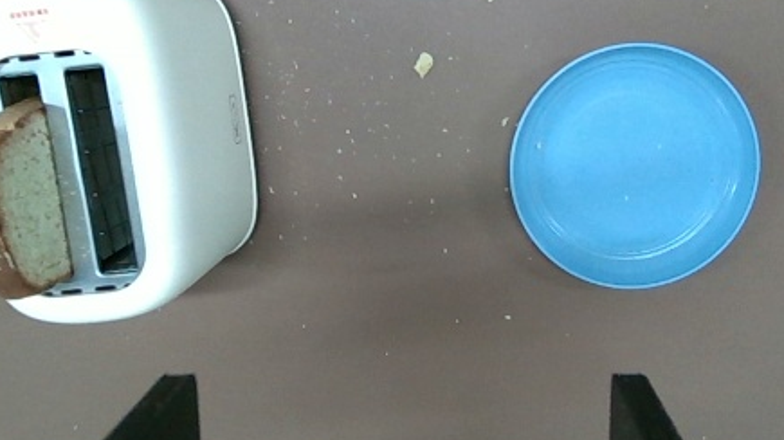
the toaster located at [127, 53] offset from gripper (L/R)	left: 18 cm
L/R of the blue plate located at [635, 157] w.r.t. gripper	right
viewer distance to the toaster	41 cm
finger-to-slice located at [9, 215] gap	31 cm
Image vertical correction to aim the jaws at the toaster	up
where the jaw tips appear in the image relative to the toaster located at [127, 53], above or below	below
